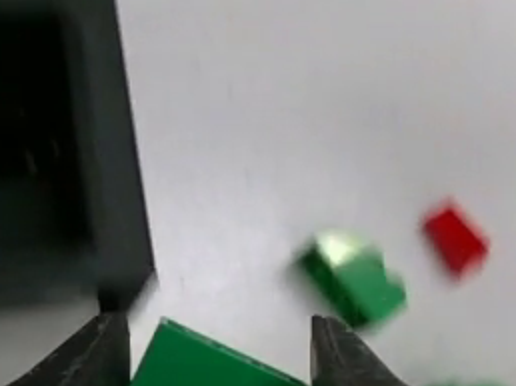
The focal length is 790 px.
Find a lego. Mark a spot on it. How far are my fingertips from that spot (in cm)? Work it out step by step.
Where the fingertips would meet: pixel (216, 332), depth ~ 14.9 cm
Lego: pixel (343, 265), depth ~ 33.9 cm
Forward = object depth - fingertip depth = 33.9 - 14.9 = 19.0 cm
Right of the fingertips ~ 4.7 cm
Down from the fingertips ~ -0.9 cm
Straight-line distance = sqrt(forward**2 + right**2 + down**2) = sqrt(19.0**2 + 4.7**2 + (-0.9)**2) = 19.6 cm
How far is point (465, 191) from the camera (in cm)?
39.7
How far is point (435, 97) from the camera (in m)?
0.406
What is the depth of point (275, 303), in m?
0.360
